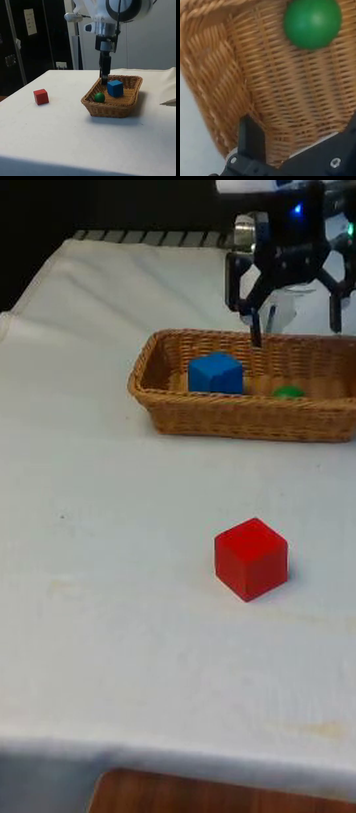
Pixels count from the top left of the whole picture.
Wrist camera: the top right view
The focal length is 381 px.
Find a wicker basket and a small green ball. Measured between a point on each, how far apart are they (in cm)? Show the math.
Wicker basket: pixel (212, 82), depth ≈ 32.1 cm
Small green ball: pixel (312, 18), depth ≈ 28.5 cm
Offset across the image ≈ 9.0 cm
Depth offset = 32.1 − 28.5 = 3.6 cm
Straight-line distance = √(offset across the image² + depth offset²) = √(9.0² + 3.6²) = 9.7 cm
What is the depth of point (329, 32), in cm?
29.3
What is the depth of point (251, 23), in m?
0.324
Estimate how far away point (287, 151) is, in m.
0.382
